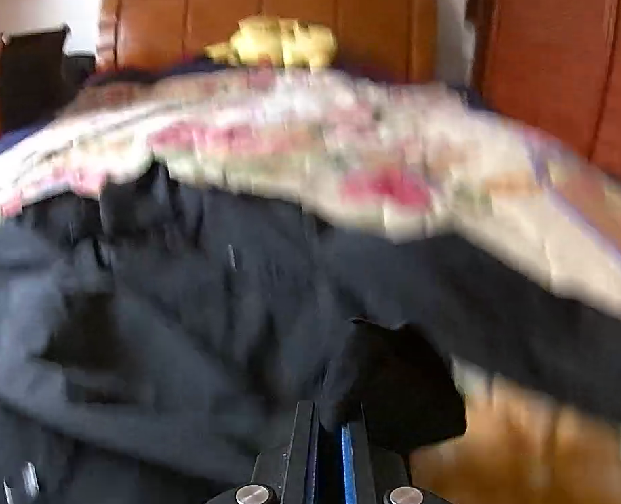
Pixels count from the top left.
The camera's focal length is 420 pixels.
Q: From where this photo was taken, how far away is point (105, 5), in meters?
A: It's roughly 1.482 meters from the lens.
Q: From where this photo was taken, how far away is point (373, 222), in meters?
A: It's roughly 0.447 meters from the lens.
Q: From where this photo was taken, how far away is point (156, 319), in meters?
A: It's roughly 0.260 meters from the lens.
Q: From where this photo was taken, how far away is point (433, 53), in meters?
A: It's roughly 1.629 meters from the lens.
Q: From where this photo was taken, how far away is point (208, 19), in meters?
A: It's roughly 1.542 meters from the lens.
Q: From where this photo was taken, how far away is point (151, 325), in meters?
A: It's roughly 0.255 meters from the lens.
